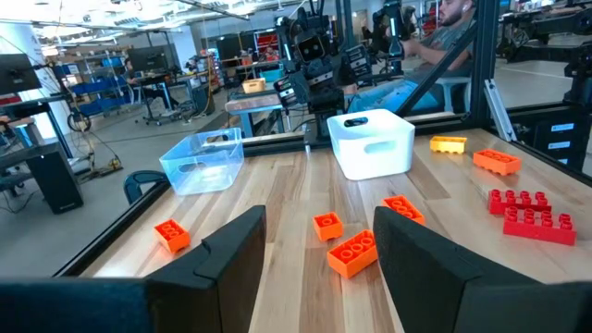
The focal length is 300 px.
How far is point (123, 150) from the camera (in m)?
3.942
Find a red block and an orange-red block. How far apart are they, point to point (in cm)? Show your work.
Red block: pixel (529, 225), depth ~ 34.8 cm
Orange-red block: pixel (171, 234), depth ~ 44.3 cm
Difference across the image ~ 46.1 cm
Depth difference = 44.3 - 34.8 = 9.5 cm
Total distance = sqrt(difference across the image**2 + depth difference**2) = sqrt(46.1**2 + 9.5**2) = 47.1 cm
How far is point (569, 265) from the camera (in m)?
0.307
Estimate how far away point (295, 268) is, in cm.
36.7
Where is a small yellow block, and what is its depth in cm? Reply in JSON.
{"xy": [442, 143], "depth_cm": 61.8}
